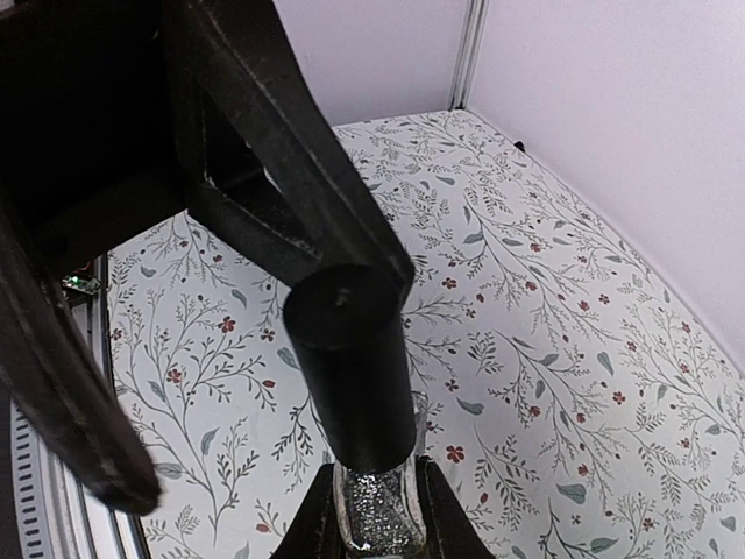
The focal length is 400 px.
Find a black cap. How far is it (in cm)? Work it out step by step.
Location: (342, 313)
Edge pixels: (305, 376), (407, 362)
Size in the image = sqrt((407 - 305)^2 + (376 - 362)^2) = 103 px
Actual size: about 1.4 cm
Depth = focal length * actual size / size in the image = 400 * 1.4 / 103 = 5.4 cm
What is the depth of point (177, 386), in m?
0.335
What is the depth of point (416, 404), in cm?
34.6
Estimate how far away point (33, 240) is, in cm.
7.2
